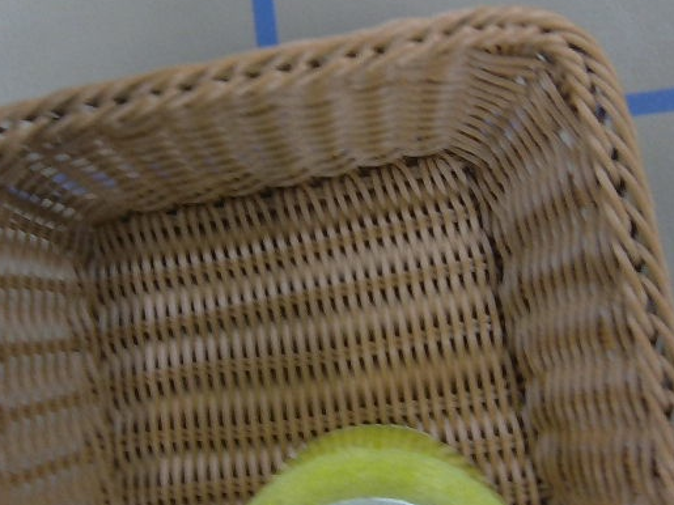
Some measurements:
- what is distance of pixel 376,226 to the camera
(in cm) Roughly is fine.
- 25 cm
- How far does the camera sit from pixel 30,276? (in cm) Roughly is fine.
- 24 cm
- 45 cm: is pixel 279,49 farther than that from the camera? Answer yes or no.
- no
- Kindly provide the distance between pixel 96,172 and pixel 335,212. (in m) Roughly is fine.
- 0.10 m
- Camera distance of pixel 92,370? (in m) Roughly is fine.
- 0.26 m
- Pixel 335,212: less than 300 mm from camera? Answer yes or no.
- yes
